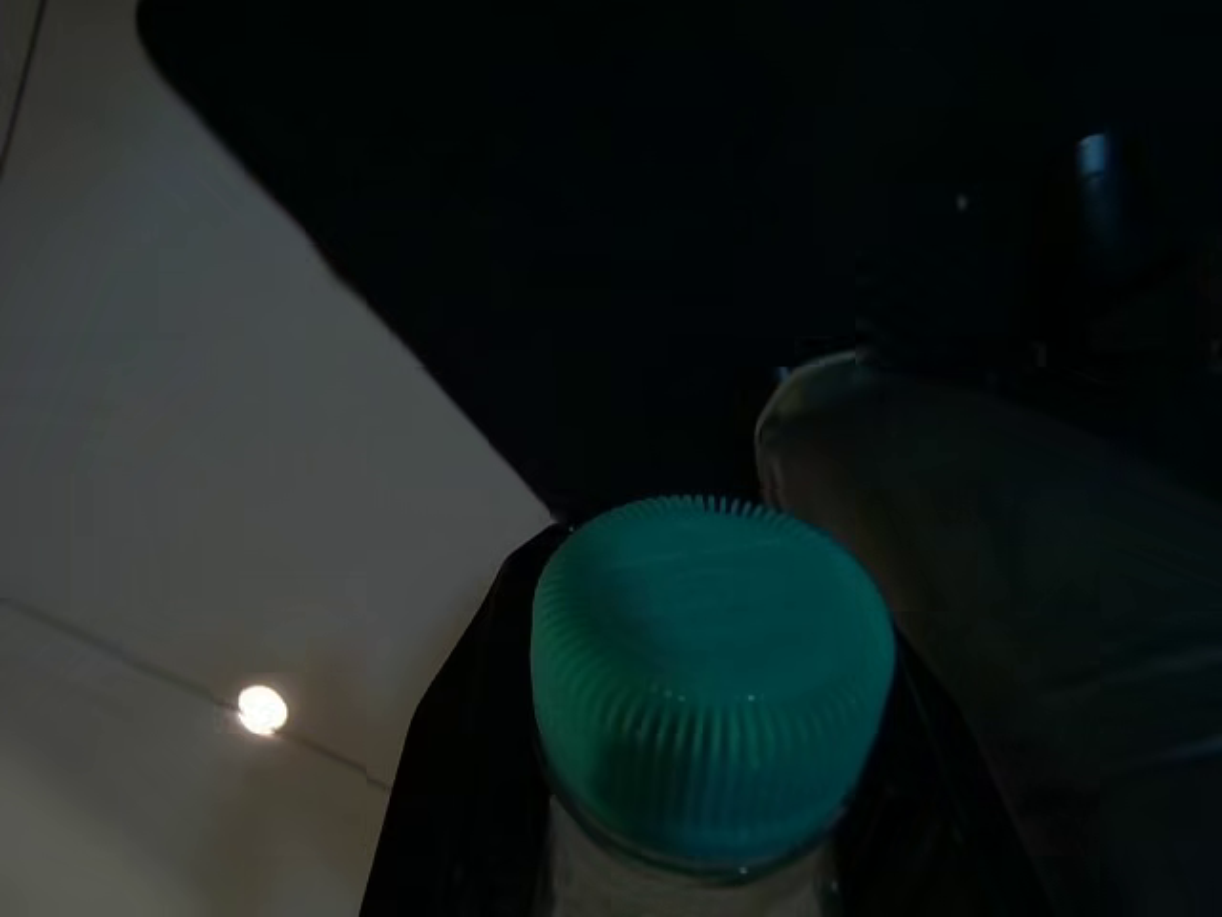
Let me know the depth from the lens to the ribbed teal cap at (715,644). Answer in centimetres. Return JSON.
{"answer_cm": 6.3}
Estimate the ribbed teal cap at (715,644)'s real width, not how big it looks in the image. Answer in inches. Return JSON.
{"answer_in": 1.2}
